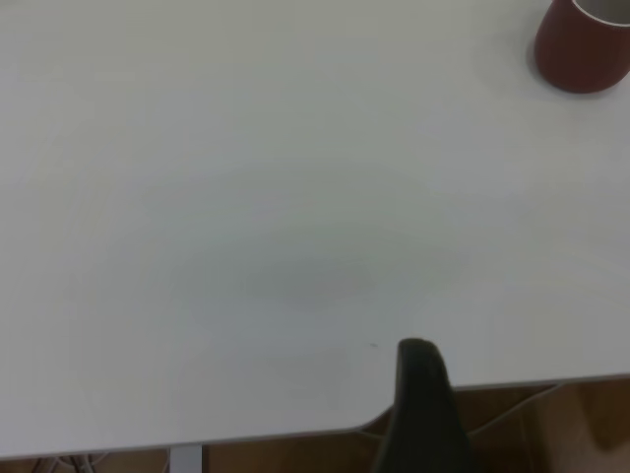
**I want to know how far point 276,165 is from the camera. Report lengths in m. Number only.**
0.529

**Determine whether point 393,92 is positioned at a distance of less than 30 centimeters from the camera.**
no

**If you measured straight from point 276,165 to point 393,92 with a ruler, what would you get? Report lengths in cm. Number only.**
13.1

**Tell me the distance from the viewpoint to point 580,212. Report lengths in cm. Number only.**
50.8

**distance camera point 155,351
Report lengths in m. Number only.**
0.465

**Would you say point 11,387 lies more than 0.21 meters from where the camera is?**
yes

